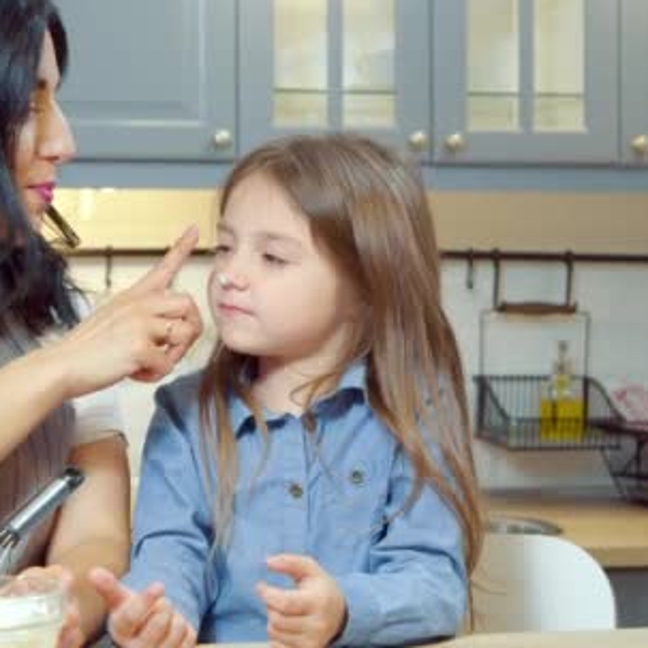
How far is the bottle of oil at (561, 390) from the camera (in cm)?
347.9
